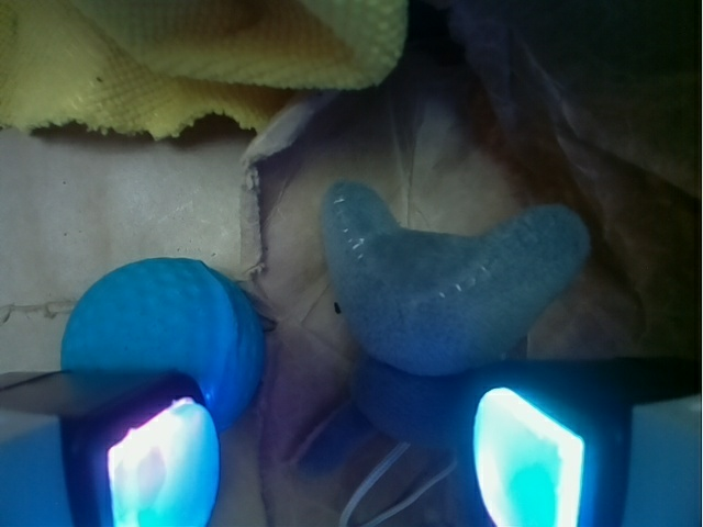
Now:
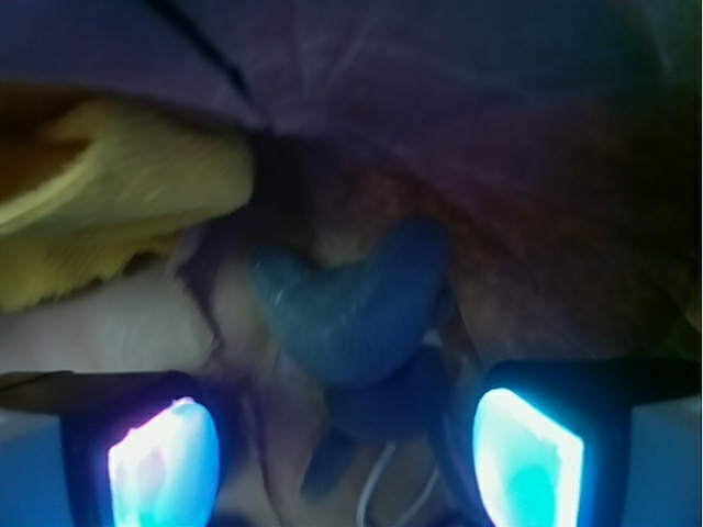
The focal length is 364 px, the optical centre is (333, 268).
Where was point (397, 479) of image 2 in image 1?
[397, 480]
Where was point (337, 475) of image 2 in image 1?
[338, 457]
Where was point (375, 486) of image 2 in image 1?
[372, 481]
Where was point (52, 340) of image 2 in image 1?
[62, 192]
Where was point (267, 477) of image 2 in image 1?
[261, 433]
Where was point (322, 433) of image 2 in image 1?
[339, 406]
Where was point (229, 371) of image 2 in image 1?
[259, 303]
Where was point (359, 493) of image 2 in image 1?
[353, 483]
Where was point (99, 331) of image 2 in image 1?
[124, 201]
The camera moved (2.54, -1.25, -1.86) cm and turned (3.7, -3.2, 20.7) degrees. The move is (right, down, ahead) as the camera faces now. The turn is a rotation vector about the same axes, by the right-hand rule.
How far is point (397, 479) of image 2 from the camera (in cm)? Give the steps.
In image 1: (397, 480)
Lens distortion: small
Corrected for the turn = (397, 480) rotated by (-3.7, 3.2, -20.7) degrees = (500, 474)
Parallax in x = 500 - 397 = 103 px
Pixels from centre = 500 - 333 = 167 px
Depth = (focal length * move right - pixels from centre * move ahead) / parallax = (364 * 2.54 - 167 * (-1.86)) / 103 = (924.56 - (-310.62)) / 103 = 1235.18 / 103 = 12.0 cm
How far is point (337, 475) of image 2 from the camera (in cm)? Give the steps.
In image 1: (338, 457)
Lens distortion: small
Corrected for the turn = (338, 457) rotated by (-3.7, 3.2, -20.7) degrees = (432, 471)
Parallax in x = 432 - 337 = 95 px
Pixels from centre = 432 - 333 = 99 px
Depth = (focal length * move right - pixels from centre * move ahead) / parallax = (364 * 2.54 - 99 * (-1.86)) / 95 = (924.56 - (-184.14)) / 95 = 1108.7 / 95 = 11.7 cm
